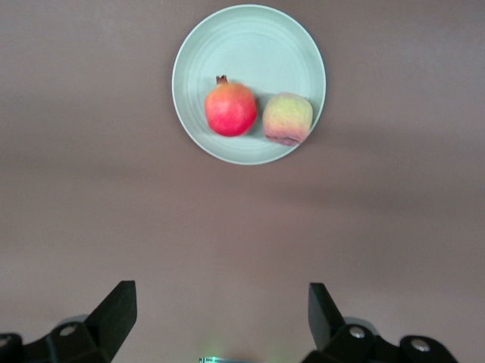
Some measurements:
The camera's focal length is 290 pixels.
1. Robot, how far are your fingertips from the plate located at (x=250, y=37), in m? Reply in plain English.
The plate located at (x=250, y=37) lies roughly 0.379 m from the fingertips.
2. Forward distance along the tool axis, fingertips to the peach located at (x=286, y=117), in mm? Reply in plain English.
Along the gripper's pointing direction, the peach located at (x=286, y=117) lies ahead of the fingertips by 256 mm.
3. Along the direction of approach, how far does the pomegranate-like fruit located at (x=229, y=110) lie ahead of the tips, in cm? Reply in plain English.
To be level with the pomegranate-like fruit located at (x=229, y=110), the gripper must still advance 23.8 cm.
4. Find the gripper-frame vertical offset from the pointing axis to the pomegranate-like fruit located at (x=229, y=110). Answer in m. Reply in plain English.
The gripper's vertical error to the pomegranate-like fruit located at (x=229, y=110), expressed in its own frame, is 0.129 m up.
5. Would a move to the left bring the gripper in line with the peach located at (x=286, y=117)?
Nope
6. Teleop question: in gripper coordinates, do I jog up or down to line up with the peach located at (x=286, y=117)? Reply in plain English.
For pointing at the peach located at (x=286, y=117), the required vertical shift in the tool frame is up.
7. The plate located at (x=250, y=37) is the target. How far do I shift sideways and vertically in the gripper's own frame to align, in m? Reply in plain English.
The alignment correction needed for the plate located at (x=250, y=37) in the end effector's frame is 0.022 m right and 0.240 m up.
